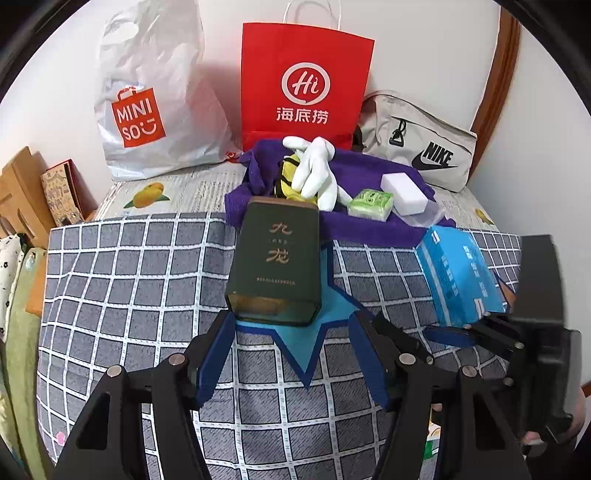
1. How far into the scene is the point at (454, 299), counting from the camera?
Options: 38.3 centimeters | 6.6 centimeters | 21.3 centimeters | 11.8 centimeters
21.3 centimeters
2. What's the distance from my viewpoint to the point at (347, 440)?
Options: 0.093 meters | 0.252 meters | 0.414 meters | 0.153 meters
0.153 meters
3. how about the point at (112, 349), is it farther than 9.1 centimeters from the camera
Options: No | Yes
Yes
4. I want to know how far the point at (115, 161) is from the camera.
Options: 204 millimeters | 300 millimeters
300 millimeters
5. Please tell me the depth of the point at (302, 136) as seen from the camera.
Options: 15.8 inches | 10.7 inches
15.8 inches
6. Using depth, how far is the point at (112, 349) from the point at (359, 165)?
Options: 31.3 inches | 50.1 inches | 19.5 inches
19.5 inches
